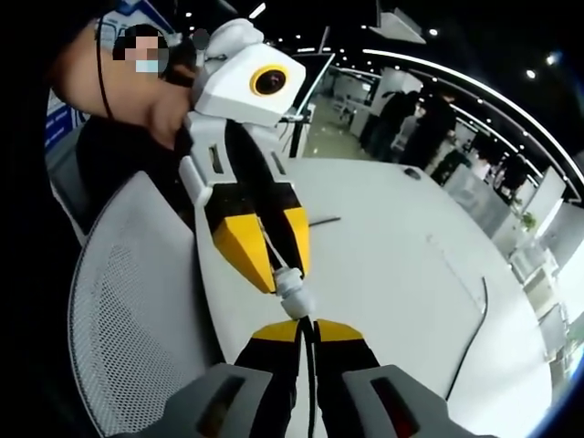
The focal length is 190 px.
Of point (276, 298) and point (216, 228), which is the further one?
point (276, 298)

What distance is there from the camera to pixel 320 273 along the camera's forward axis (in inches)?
13.04

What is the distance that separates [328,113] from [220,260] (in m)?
4.86

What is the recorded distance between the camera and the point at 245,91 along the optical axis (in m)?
0.10

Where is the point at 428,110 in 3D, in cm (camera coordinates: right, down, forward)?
(181.7, -164.0, 190.9)

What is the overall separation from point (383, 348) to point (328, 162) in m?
0.60

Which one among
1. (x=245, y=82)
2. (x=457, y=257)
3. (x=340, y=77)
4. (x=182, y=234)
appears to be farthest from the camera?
(x=340, y=77)

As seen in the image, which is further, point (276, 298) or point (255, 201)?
point (276, 298)

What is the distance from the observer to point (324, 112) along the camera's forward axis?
4186 millimetres

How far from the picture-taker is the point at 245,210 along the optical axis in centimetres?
10.3

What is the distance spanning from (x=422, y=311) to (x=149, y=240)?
50.0 cm

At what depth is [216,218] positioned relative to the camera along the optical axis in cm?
9.7

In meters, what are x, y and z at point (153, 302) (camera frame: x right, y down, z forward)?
(-0.191, 0.099, 0.185)

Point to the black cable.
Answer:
(309, 366)

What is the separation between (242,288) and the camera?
0.28 meters

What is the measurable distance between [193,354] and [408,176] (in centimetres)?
100.7

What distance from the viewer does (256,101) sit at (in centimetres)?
11.2

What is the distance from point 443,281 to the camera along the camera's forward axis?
37.3cm
